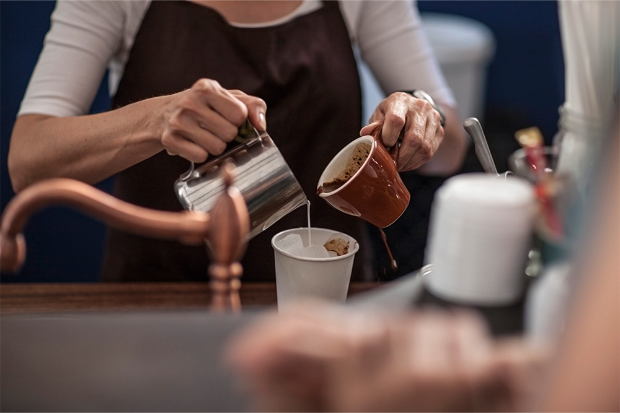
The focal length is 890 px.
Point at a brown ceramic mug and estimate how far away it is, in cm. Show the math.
Position in the image: (365, 182)
Edges: (335, 155), (400, 215)
Size in the image = sqrt((400 - 335)^2 + (215 - 155)^2) = 88 px
Actual size: about 9.3 cm
Distance = focal length * actual size / size in the image = 890 * 9.3 / 88 = 94.1 cm
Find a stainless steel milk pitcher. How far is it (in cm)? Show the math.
Position in the image: (248, 179)
Edges: (177, 180), (298, 182)
Size in the image = sqrt((298 - 177)^2 + (182 - 180)^2) = 121 px
Actual size: about 12.2 cm
Distance = focal length * actual size / size in the image = 890 * 12.2 / 121 = 89.7 cm
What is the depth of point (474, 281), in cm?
58.9
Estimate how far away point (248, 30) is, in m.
1.234
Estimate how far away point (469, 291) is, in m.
0.591
